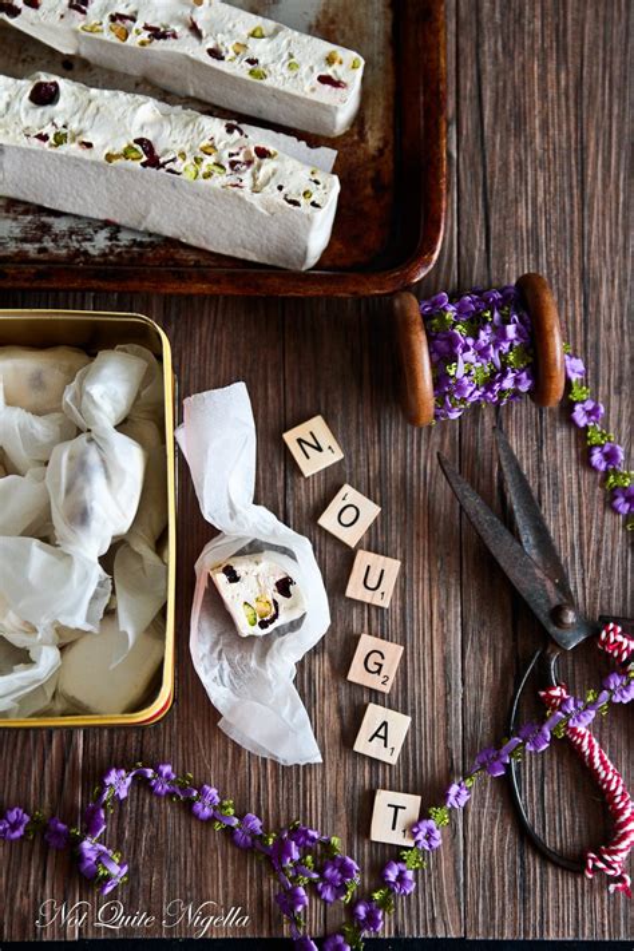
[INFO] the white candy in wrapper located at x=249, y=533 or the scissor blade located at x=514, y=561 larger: The white candy in wrapper.
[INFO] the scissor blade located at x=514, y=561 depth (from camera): 58.9 cm.
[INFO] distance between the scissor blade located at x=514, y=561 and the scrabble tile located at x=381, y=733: 8.3 cm.
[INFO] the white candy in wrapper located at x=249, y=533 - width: 4.7 cm.
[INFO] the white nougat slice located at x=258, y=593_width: 2.7 cm.
